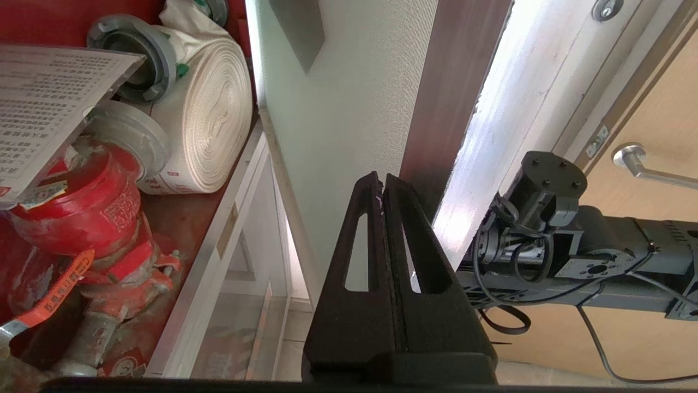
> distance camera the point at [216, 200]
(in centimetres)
55.1 cm
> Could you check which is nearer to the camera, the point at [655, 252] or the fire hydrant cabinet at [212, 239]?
the point at [655, 252]
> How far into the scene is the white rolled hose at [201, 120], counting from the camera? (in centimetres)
49.0 cm
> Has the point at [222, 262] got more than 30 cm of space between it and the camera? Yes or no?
yes
